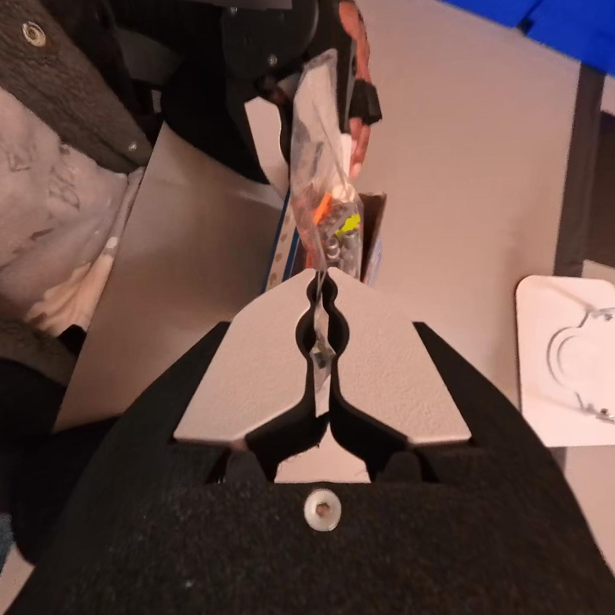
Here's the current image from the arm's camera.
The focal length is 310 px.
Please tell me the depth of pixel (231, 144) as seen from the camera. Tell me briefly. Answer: That's 0.366m.
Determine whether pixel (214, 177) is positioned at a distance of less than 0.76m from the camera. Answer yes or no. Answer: yes
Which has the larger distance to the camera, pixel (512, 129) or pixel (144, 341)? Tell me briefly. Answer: Probably pixel (512, 129).
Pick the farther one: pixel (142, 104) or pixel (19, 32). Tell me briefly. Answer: Pixel (142, 104) lies farther out.
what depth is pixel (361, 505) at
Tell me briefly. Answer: Roughly 0.051m.
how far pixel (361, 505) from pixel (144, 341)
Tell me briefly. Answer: That's roughly 0.362m.
